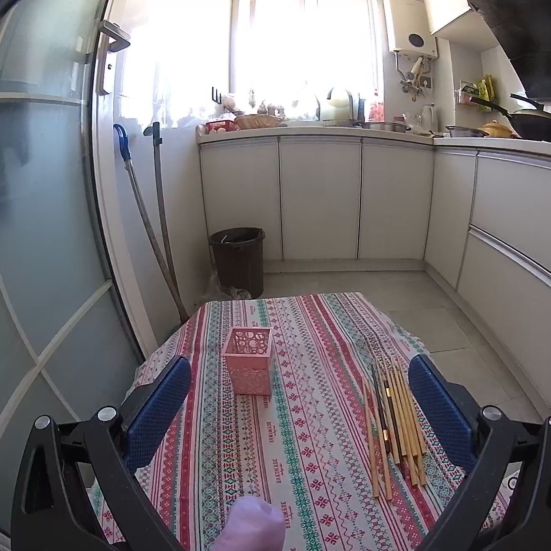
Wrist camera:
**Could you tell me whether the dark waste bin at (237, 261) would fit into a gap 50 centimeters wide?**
yep

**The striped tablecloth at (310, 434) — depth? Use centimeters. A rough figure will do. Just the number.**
36

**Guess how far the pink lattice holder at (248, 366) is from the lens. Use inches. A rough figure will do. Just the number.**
16

